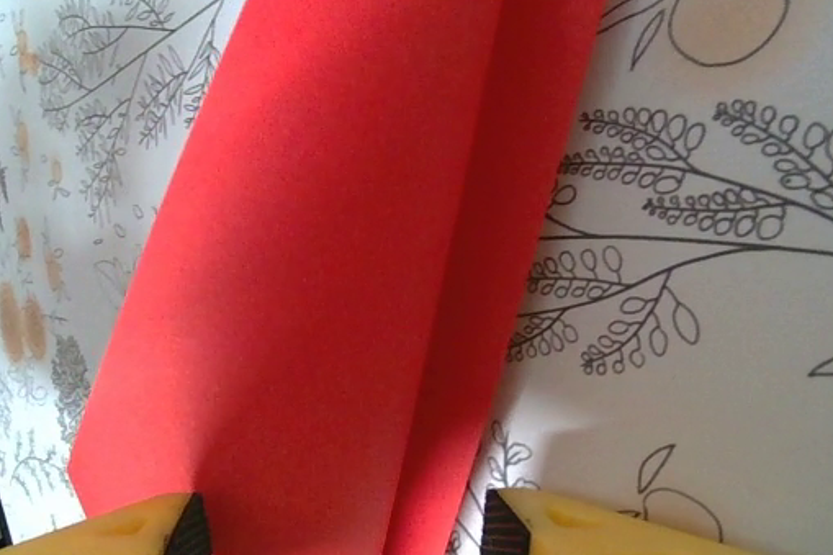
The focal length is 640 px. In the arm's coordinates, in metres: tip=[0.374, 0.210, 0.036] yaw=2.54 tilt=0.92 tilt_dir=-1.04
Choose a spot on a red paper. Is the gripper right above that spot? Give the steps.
Red paper: pixel (259, 379)
Where the gripper would land: (368, 510)
Gap right in the picture ≈ -0.008 m
Gap up in the picture ≈ 0.021 m
Picture right, in the arm's axes = (cos(yaw), sin(yaw)) = (cos(2.54), sin(2.54)) = (-0.824, 0.566)
Picture up, in the arm's axes = (-sin(yaw), cos(yaw)) = (-0.566, -0.824)
Move = gap right · picture right + gap up · picture up = -0.008 · (-0.824, 0.566) + 0.021 · (-0.566, -0.824) = (-0.005, -0.022) m
Goal = tip + move = (0.374, 0.210) + (-0.005, -0.022) = (0.369, 0.188) m
Length of the move = √((-0.005)² + (-0.022)²) = 0.023 m
Lined up (within 0.02 m)? 0.023 ≥ 0.02, so no
